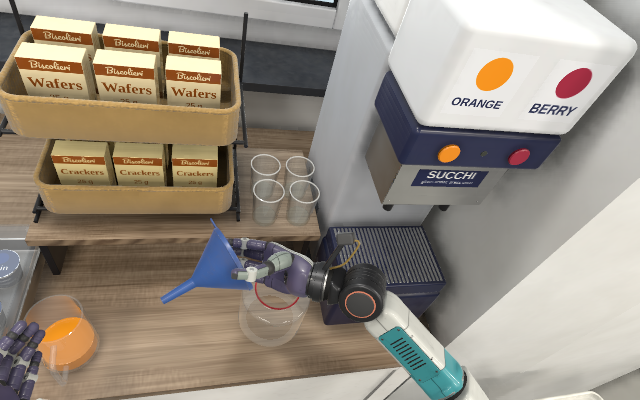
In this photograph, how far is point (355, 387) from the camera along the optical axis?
1096 mm

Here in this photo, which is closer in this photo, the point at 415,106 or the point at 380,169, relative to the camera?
the point at 415,106

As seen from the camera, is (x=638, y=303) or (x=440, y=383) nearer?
(x=440, y=383)

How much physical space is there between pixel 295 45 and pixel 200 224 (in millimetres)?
807

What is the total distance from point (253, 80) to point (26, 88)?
0.673 m

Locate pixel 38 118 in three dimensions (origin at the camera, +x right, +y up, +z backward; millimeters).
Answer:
(-422, 122, -609)

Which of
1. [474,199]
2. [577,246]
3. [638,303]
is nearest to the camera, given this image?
[577,246]

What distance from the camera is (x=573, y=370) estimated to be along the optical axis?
139.5 centimetres

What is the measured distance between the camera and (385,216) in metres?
0.939

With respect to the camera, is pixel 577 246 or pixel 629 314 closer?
pixel 577 246

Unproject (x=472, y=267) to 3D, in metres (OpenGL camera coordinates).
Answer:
(0.317, -0.140, -0.844)

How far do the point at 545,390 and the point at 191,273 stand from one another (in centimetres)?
147.1

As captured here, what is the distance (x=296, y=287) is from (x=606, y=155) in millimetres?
486

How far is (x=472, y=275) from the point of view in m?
0.844

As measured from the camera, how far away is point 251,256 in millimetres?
710

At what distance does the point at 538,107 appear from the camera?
21.31 inches

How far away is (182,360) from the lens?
2.704 feet

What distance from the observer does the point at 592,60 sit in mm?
496

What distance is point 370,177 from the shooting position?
2.702ft

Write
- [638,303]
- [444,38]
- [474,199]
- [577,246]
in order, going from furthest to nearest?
[638,303]
[474,199]
[577,246]
[444,38]

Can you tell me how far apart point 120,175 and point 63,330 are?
318mm

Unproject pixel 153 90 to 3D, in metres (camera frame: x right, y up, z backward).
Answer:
(-0.266, 0.175, -0.650)

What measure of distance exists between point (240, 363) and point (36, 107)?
0.592m
